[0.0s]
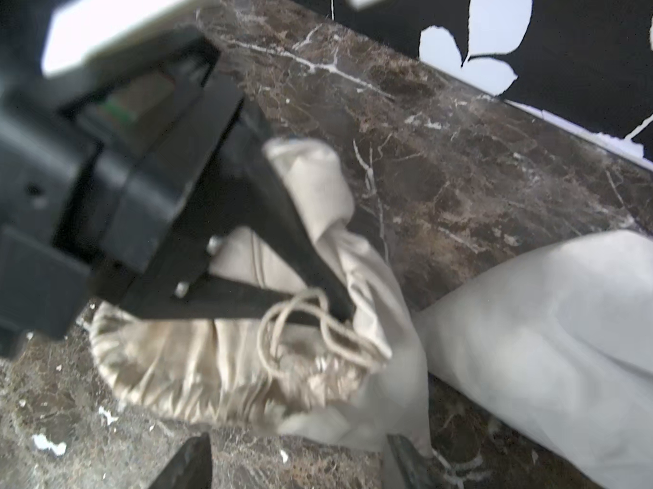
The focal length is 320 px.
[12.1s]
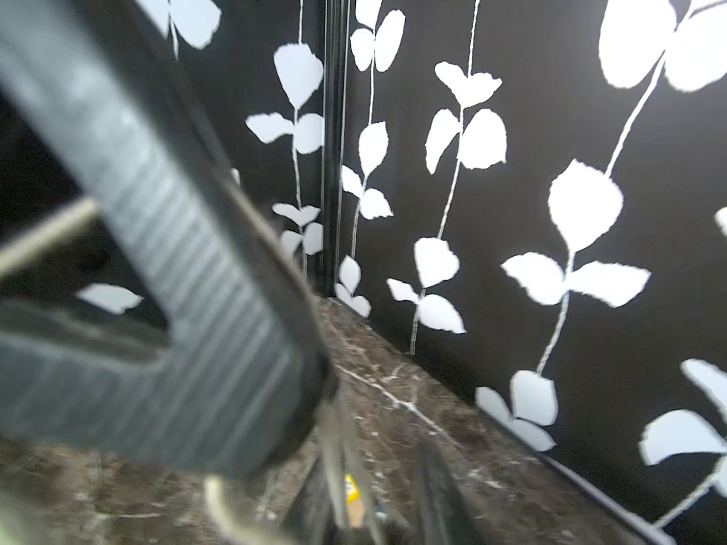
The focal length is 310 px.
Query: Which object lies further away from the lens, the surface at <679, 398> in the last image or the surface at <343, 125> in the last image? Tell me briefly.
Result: It would be the surface at <343, 125> in the last image.
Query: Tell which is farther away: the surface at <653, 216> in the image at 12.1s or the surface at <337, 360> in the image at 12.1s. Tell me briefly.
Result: The surface at <337, 360> in the image at 12.1s is further away.
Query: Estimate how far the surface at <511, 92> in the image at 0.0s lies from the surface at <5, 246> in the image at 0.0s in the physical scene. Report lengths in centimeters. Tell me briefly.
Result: About 54.4 centimetres.
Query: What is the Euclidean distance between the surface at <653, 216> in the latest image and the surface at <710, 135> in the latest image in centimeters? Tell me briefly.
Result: About 8.1 centimetres.
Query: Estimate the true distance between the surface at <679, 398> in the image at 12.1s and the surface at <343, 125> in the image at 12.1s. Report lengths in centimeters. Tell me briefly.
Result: That's roughly 68.8 centimetres.
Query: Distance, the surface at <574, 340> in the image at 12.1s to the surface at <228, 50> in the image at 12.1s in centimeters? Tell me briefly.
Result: roughly 68.7 centimetres
